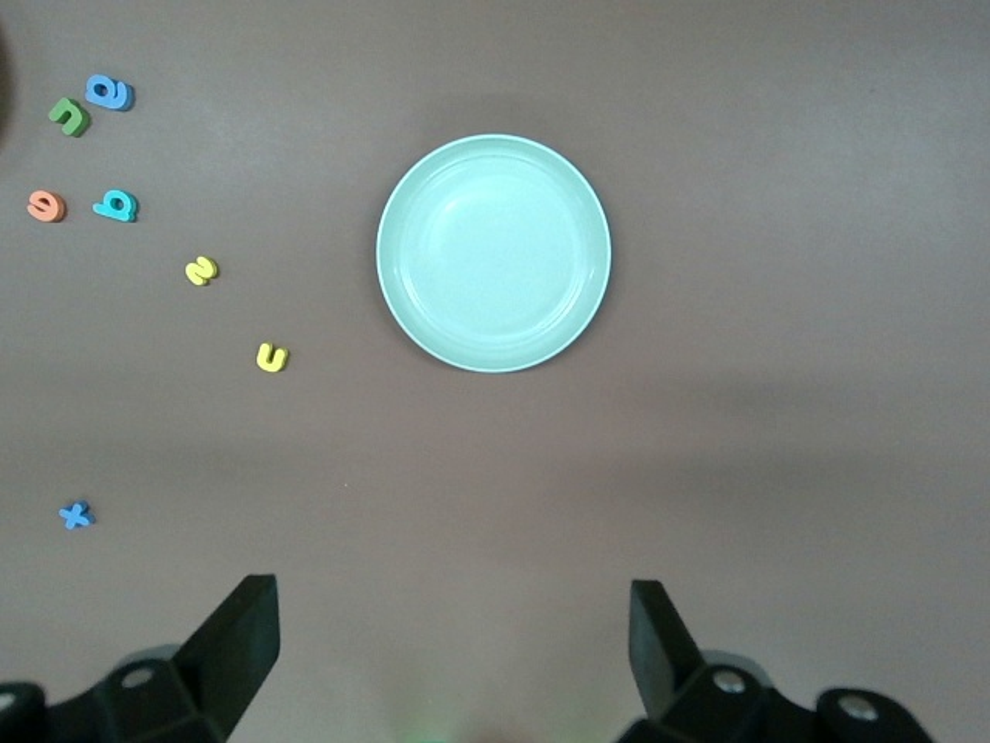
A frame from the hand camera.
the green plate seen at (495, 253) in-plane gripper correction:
right 0.5 inches; up 4.8 inches
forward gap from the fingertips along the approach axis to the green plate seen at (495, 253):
15.0 inches
